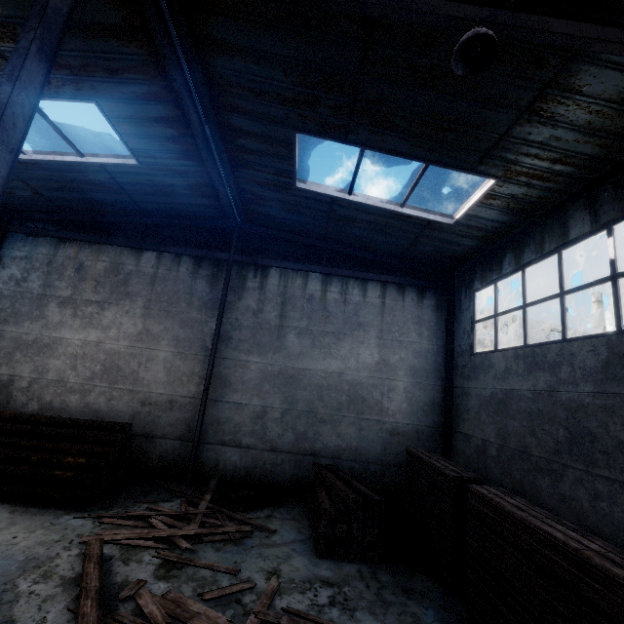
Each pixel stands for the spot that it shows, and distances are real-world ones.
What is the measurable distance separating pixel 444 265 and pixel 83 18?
35.0ft

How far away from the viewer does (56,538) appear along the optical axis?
5867mm

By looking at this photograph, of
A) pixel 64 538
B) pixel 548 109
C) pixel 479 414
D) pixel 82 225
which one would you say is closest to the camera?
pixel 548 109

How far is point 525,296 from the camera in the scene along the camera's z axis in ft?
25.0

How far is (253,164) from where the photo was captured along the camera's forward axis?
7.98 meters

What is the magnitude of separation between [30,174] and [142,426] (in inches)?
315

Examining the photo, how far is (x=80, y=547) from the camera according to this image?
569 cm

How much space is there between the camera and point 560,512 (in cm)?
584

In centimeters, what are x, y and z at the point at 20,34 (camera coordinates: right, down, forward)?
(-259, -247, 278)

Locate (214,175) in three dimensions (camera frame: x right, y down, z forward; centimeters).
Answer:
(-276, -383, 878)

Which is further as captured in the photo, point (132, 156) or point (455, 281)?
point (455, 281)

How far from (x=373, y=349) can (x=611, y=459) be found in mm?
6347

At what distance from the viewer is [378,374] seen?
10.5 meters

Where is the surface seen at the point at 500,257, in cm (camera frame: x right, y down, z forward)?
(526, -151, 870)

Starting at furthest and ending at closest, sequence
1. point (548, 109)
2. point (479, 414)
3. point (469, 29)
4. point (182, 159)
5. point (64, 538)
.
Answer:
point (479, 414) > point (182, 159) > point (64, 538) > point (548, 109) > point (469, 29)

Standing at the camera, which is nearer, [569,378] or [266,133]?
[569,378]

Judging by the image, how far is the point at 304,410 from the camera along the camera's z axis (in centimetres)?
1012

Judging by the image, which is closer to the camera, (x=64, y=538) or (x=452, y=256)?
(x=64, y=538)

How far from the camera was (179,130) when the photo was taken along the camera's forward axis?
719 cm

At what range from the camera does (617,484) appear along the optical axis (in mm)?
4906

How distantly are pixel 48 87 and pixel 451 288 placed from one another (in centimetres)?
1191

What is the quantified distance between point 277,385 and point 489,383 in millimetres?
6234

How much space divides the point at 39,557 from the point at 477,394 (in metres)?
10.2
